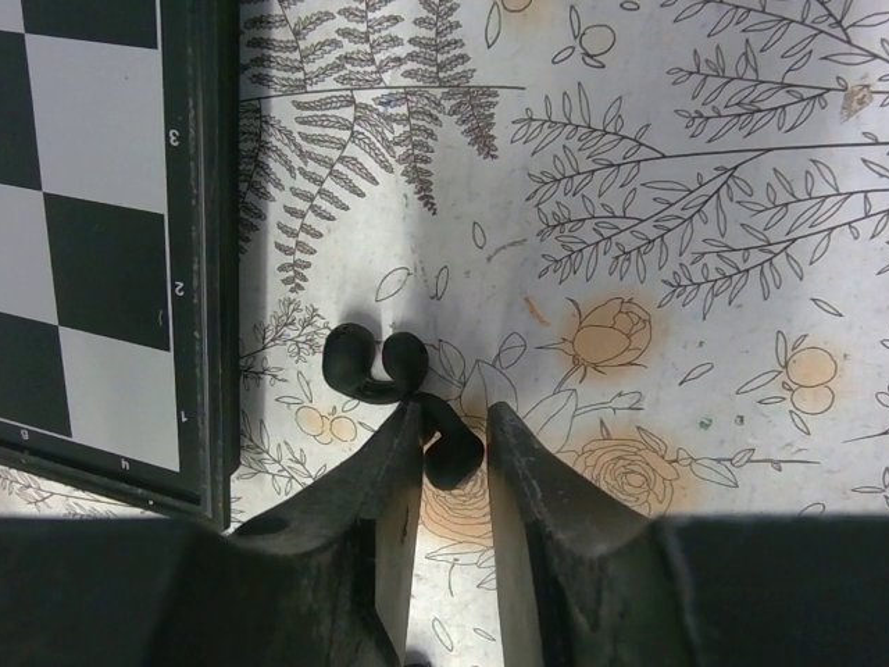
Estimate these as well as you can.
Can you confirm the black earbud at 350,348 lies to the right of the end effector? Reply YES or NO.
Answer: NO
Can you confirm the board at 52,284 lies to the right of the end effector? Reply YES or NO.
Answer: NO
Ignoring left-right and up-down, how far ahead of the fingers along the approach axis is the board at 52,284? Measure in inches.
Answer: 1.2 in
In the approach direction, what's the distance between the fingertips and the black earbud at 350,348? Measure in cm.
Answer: 1.3 cm
